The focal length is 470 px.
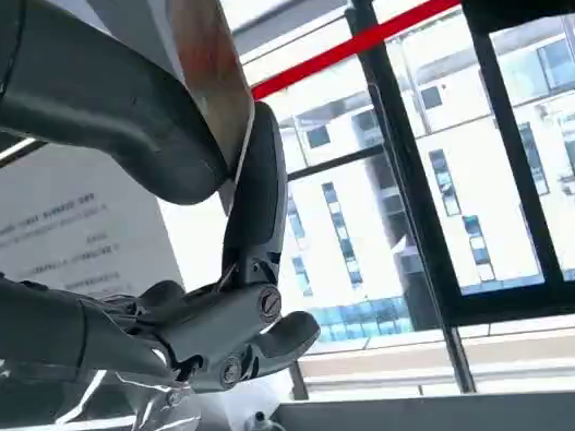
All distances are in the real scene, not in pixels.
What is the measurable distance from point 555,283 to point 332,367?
1822 millimetres

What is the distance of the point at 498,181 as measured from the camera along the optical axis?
343.9cm

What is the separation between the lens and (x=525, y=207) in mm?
3373

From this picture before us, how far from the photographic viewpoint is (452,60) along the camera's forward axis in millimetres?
3484

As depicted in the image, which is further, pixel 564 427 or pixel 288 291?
pixel 288 291

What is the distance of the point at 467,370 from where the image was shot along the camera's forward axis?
11.969ft

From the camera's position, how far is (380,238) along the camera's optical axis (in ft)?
12.71

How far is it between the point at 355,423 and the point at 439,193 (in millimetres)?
1748

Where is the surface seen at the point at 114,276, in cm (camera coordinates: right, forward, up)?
(-126.6, 332.2, -44.6)

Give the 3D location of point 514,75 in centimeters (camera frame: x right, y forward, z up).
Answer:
(151.6, 333.7, 94.6)

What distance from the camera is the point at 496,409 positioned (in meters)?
3.11

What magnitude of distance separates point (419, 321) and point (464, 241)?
2.423 feet

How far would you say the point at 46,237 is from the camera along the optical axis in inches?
138.39

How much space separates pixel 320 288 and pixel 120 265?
1704 millimetres

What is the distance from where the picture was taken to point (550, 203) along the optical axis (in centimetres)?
332.0

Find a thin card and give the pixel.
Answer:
(211, 55)
